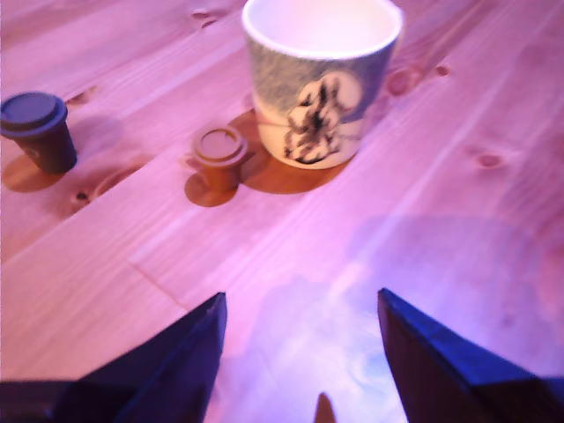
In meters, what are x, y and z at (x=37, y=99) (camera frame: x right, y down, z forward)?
(-0.138, -0.065, 0.223)

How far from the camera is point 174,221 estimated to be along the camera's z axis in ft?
0.73

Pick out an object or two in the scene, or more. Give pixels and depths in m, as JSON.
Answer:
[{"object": "wooden table", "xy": [459, 230], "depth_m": 0.225}, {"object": "white coffee cup", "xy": [321, 79], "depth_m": 0.194}]

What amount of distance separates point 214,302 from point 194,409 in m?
0.03

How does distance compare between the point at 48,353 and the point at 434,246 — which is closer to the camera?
the point at 48,353

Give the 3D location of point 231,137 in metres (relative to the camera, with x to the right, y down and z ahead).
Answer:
(-0.030, -0.044, 0.227)

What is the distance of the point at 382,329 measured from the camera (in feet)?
0.39

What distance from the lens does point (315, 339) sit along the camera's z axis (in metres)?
0.18

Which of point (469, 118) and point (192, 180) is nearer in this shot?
point (192, 180)

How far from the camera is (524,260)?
21.4cm

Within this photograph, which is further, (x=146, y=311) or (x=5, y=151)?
(x=5, y=151)

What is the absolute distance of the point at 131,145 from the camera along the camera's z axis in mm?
260

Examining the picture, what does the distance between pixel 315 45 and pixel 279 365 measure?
196 mm

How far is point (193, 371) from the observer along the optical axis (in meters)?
0.10

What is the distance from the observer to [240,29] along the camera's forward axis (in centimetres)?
35.2

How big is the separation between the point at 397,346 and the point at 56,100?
223mm

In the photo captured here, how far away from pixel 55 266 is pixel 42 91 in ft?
0.52

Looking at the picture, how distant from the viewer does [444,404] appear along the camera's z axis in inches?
3.22
